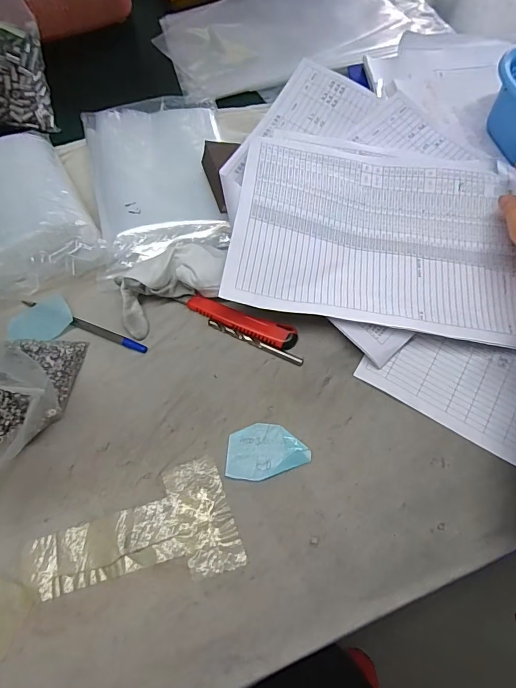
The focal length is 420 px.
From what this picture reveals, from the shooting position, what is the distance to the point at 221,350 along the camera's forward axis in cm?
40.6

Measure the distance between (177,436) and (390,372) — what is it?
20.3 cm

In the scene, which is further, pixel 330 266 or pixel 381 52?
pixel 381 52

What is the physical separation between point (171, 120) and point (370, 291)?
12.85 inches

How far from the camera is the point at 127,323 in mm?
409

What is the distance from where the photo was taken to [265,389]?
0.39 m

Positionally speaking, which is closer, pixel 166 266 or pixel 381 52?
pixel 166 266

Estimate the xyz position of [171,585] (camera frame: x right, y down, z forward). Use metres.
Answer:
(-0.066, 0.185, 0.320)

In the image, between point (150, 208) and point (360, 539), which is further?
point (150, 208)

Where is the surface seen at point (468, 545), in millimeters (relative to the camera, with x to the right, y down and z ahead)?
(166, 159, 331)

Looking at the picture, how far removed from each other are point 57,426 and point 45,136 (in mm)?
358

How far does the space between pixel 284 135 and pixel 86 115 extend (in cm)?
24.7

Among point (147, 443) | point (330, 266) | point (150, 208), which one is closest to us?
point (147, 443)

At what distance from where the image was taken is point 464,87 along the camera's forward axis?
54.0 centimetres

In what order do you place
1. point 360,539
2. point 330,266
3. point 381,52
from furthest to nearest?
1. point 381,52
2. point 330,266
3. point 360,539

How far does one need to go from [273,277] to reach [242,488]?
191 mm

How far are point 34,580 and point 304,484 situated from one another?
0.22 m

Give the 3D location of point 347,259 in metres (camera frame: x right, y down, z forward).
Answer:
(0.089, -0.084, 0.416)

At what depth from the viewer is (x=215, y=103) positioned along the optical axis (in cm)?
54.4

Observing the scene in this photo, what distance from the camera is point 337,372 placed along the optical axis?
39.5 cm

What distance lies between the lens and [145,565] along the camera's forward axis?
0.33 m

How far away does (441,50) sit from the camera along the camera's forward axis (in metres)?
0.57

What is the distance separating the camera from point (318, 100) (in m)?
0.50
